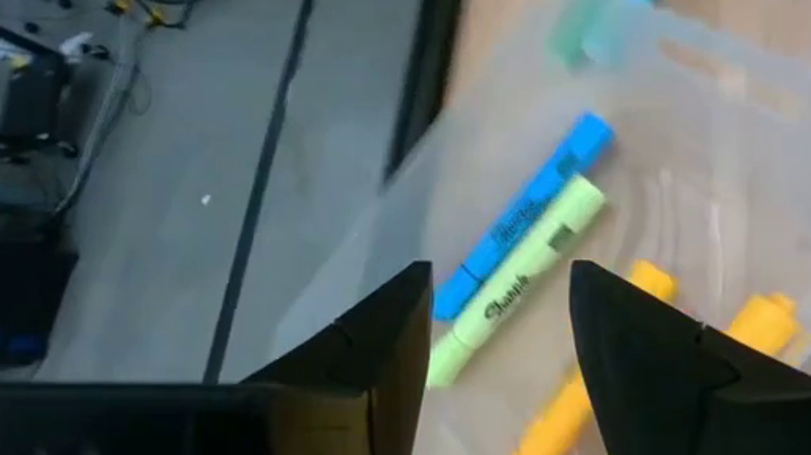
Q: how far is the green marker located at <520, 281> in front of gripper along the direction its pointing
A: approximately 10.5 cm
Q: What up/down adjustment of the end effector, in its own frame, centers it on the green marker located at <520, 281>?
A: down: 5.9 cm
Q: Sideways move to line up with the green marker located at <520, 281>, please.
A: right: 1.7 cm
